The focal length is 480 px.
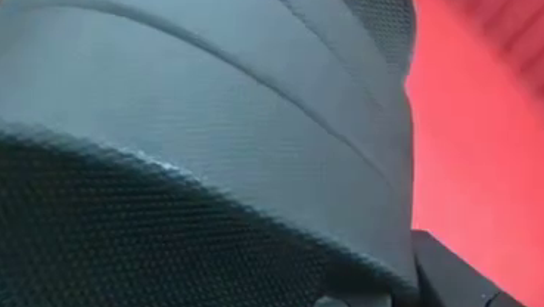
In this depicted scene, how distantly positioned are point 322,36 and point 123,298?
8.4 cm

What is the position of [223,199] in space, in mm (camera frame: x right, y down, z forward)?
(-7, 7, 70)

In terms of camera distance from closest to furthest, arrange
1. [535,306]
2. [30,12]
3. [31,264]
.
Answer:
[30,12]
[31,264]
[535,306]

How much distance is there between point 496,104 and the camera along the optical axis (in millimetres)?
518

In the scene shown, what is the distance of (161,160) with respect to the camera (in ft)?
0.225

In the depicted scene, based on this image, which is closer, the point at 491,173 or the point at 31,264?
the point at 31,264

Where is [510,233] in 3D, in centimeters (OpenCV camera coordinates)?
(24.1, 8.1, 45.0)

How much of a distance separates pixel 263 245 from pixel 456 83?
45.4 cm

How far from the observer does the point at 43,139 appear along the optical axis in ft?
0.226

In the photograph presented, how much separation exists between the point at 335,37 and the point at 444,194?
39.6 centimetres

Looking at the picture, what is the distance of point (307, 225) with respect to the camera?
7.3cm

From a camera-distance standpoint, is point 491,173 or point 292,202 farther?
point 491,173

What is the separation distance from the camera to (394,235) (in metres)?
0.084

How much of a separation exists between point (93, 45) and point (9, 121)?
0.056 ft

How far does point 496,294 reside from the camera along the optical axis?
68 millimetres

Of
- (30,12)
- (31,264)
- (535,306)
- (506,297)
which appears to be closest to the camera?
(506,297)

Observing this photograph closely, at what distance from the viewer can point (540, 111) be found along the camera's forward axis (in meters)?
0.521

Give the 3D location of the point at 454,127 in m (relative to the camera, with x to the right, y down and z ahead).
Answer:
(0.198, -0.028, 0.495)

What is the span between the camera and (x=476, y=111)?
0.509 metres

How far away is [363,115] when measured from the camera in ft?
0.315

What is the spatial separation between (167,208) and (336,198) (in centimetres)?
6.7

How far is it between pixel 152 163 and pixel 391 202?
4.4cm

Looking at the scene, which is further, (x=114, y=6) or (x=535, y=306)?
(x=535, y=306)
